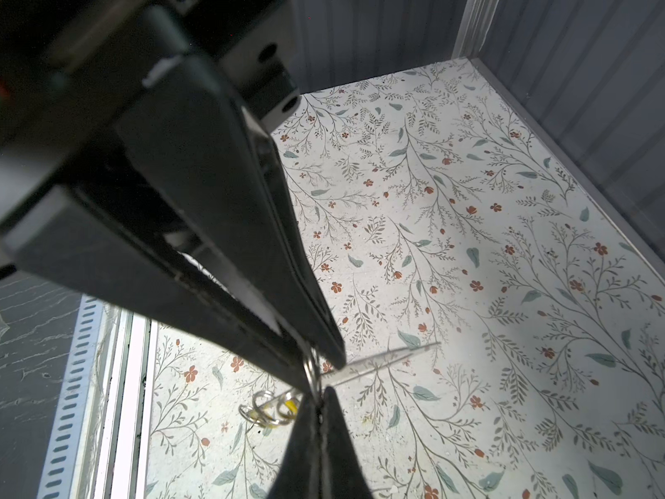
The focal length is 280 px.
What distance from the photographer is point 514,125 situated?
55.7cm

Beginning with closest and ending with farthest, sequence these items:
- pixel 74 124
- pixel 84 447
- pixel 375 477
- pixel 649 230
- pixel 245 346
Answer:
pixel 74 124, pixel 245 346, pixel 375 477, pixel 84 447, pixel 649 230

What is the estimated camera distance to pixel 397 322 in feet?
1.298

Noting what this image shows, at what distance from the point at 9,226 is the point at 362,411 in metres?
0.365

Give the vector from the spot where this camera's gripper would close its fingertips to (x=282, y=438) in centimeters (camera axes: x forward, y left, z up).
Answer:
(24.3, 5.6, -16.3)

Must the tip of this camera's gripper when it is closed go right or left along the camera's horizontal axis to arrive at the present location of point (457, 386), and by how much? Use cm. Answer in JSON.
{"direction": "right", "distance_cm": 15.9}

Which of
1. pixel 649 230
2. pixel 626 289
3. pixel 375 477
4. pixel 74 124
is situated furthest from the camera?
pixel 649 230

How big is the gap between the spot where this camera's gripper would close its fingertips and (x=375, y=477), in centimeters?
29.7

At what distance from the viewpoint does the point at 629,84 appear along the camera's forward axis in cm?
42.7

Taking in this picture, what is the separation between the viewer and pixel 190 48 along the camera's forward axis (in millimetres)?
50

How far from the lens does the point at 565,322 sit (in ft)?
1.262

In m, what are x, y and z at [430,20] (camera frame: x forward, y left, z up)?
(0.642, -0.224, 0.492)

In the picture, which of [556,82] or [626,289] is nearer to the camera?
[626,289]

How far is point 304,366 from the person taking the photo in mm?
85

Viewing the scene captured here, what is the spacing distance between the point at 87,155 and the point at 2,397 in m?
0.558

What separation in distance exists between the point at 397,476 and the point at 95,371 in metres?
0.414

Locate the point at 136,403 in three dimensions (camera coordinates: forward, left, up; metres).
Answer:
(0.362, 0.259, -0.190)

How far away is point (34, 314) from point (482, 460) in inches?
25.86

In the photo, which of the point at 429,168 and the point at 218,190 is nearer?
the point at 218,190

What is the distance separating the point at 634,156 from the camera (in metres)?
0.443

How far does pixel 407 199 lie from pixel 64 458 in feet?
1.910

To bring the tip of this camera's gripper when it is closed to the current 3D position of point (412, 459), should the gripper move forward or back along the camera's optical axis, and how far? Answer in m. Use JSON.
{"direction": "forward", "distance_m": 0.229}

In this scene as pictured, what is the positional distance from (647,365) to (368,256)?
0.357 metres

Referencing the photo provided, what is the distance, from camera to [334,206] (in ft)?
1.615

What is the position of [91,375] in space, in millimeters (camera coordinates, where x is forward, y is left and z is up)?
(378, 336, -163)

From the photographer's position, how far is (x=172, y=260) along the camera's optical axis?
2.51 inches

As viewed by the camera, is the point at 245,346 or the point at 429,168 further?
the point at 429,168
